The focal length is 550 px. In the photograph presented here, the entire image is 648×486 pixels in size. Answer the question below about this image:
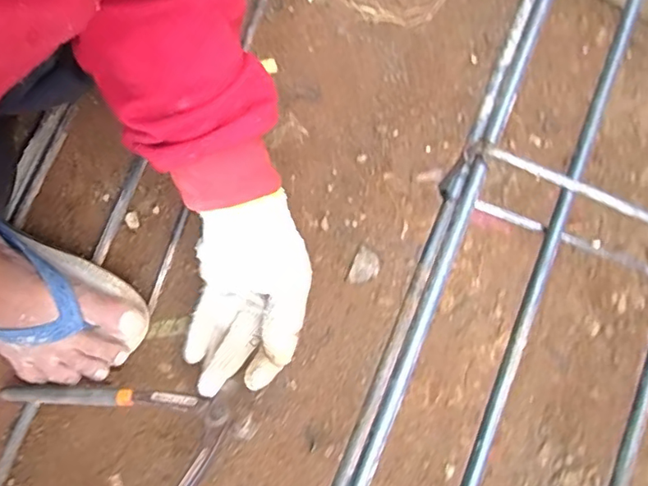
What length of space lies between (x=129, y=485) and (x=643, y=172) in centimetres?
53.3

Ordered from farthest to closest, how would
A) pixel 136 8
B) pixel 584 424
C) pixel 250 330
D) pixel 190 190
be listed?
pixel 584 424 > pixel 250 330 > pixel 190 190 > pixel 136 8

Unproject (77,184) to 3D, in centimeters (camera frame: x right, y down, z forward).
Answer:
(-23.0, -5.5, 50.8)

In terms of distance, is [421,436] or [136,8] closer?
[136,8]

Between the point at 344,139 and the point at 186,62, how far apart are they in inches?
8.94

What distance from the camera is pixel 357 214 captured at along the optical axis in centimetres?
51.0

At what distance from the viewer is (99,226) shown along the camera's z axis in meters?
0.50

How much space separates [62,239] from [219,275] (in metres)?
0.18

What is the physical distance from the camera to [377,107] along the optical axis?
0.53 metres

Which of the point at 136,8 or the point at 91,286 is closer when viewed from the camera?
the point at 136,8

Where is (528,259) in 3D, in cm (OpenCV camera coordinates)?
(18.3, 1.4, 50.4)

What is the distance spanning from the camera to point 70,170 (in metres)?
0.51

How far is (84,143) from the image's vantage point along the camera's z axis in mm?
512

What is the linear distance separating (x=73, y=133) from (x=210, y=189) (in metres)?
0.22

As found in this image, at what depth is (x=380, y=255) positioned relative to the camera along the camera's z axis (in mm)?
507

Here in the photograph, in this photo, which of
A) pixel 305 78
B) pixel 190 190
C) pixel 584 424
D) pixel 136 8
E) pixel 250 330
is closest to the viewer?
pixel 136 8

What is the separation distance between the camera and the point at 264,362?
392mm

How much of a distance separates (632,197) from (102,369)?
493mm

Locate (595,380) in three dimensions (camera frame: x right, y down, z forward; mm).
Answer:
(232, 118, 486)

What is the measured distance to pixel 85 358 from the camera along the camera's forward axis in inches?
17.47

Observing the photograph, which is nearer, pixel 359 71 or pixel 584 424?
pixel 584 424

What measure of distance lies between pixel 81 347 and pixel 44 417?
0.08 m

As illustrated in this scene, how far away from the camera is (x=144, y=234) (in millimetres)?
497
